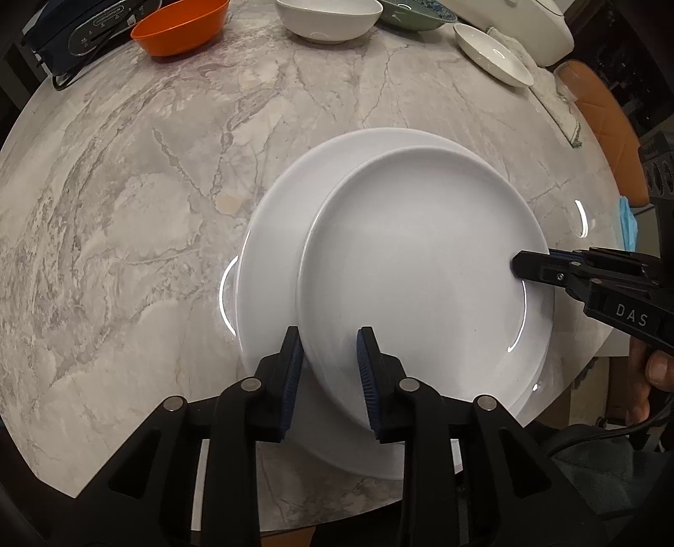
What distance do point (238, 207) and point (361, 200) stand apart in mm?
74

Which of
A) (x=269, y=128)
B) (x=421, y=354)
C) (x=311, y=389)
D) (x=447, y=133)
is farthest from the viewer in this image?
(x=447, y=133)

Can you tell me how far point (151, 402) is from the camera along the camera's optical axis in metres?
0.121

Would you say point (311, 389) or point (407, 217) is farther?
point (407, 217)

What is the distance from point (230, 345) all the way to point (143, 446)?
3.56 inches

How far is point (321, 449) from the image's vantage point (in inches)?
4.23

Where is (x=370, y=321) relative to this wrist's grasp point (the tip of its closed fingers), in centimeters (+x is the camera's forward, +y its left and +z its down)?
(0.2, -2.1, -0.9)

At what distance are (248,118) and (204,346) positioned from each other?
0.158 meters

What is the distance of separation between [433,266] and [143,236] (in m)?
0.182

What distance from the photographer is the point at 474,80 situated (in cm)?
22.2

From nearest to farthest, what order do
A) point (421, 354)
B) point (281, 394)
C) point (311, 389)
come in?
point (281, 394), point (311, 389), point (421, 354)

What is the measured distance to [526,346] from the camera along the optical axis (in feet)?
0.456

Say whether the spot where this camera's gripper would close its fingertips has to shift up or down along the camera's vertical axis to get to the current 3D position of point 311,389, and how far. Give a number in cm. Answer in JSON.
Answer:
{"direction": "down", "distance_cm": 1.9}

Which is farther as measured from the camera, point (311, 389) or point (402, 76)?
point (402, 76)

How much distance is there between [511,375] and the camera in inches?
5.28

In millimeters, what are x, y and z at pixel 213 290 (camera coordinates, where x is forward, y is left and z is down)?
(140, 66, 11)

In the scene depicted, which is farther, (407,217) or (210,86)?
(210,86)

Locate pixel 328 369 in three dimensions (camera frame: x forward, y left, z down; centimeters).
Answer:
(11.2, 0.1, 4.4)

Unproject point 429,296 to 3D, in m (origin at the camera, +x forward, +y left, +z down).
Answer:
(0.144, -0.057, 0.014)

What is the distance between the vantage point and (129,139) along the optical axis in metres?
0.147

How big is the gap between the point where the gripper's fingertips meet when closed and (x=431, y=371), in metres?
0.063

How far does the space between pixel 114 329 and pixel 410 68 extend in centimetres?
34.4

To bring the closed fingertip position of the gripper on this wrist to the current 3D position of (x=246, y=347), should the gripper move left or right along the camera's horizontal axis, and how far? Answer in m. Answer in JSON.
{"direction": "left", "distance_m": 0.038}

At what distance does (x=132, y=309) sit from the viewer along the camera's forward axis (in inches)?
5.09

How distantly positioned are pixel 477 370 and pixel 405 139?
15.2 cm

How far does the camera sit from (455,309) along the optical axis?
14.5 cm

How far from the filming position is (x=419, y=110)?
189 millimetres
